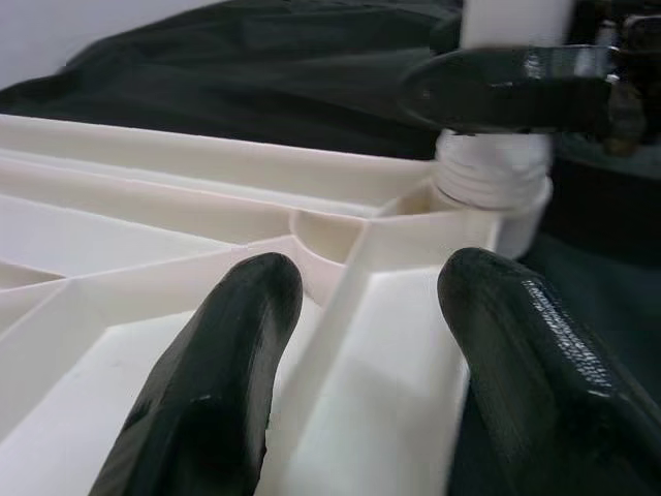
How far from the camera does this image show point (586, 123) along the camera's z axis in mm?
139

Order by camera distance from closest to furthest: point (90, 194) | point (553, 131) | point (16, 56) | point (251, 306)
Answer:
1. point (251, 306)
2. point (553, 131)
3. point (90, 194)
4. point (16, 56)

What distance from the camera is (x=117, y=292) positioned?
0.180 meters

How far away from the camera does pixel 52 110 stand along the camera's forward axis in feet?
1.200

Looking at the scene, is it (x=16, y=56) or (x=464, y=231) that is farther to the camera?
(x=16, y=56)

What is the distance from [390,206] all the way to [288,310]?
0.120 metres

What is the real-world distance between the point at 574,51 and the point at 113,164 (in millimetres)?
263

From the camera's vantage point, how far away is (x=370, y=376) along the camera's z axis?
148mm

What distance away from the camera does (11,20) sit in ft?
1.308

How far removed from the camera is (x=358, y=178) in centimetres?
21.8

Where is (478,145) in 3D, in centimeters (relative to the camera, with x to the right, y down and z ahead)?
(5.8, -4.1, 17.2)

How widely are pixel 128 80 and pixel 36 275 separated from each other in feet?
0.886

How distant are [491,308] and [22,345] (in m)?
0.171

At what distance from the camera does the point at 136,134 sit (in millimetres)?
256

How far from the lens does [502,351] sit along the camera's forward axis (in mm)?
70

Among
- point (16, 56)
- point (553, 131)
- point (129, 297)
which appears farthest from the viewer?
point (16, 56)

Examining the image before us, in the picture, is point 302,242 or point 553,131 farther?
point 302,242

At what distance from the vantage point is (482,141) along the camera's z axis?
17.0 cm

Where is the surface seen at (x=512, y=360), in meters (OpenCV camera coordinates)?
(0.028, 0.018, 0.067)

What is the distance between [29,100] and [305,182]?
12.86 inches

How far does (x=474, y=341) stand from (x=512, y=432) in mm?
19

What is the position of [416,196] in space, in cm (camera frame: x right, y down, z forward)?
(3.9, -2.4, 20.7)

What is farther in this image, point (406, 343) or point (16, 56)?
point (16, 56)
